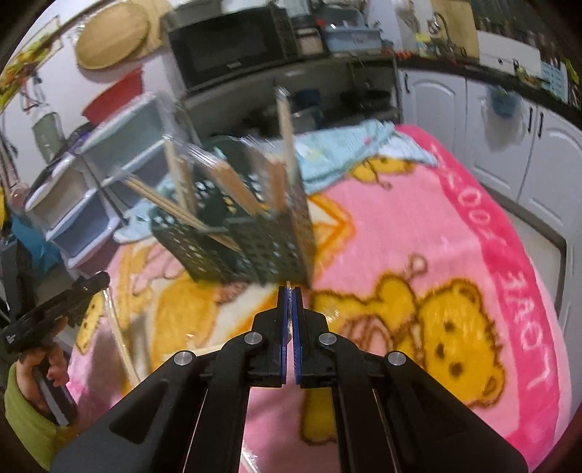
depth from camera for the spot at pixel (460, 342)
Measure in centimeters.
15.3 cm
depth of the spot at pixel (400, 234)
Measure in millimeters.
266 mm
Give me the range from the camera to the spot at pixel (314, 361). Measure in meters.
0.071 m
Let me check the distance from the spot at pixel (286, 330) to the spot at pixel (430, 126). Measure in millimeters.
1416 mm
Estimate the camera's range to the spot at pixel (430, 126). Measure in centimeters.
99.3 cm
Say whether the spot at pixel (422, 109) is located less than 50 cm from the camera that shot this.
No
